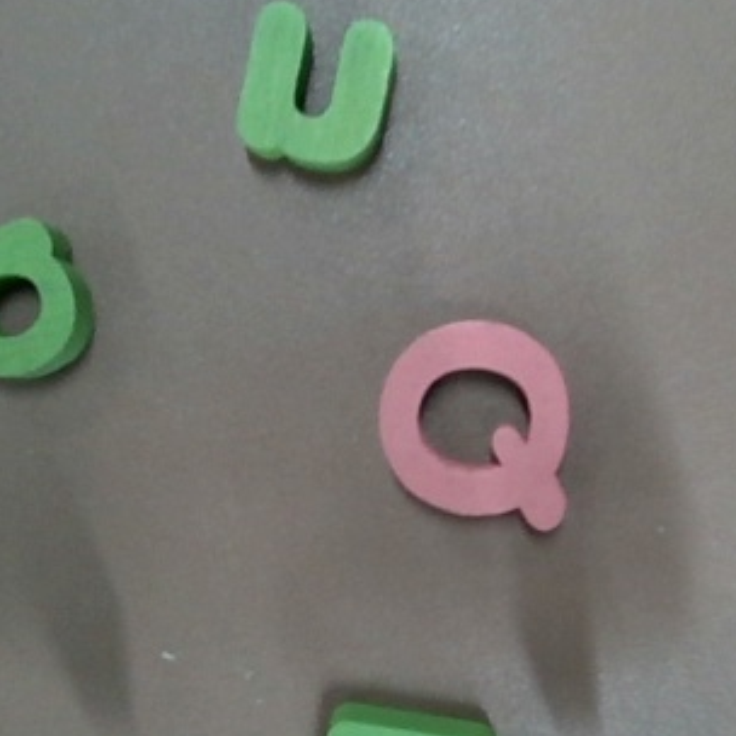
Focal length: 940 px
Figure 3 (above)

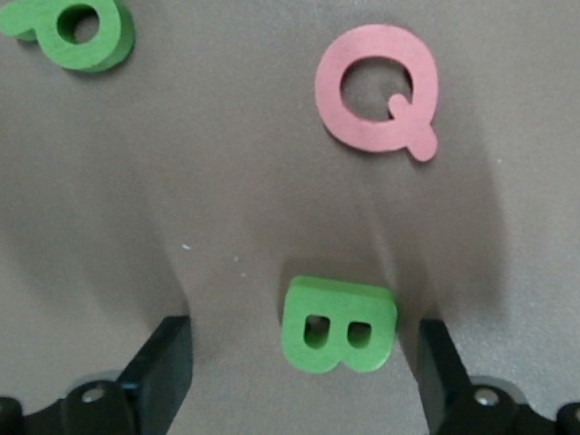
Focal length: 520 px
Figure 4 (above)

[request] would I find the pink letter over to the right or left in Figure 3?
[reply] right
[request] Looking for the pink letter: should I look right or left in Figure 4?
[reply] right
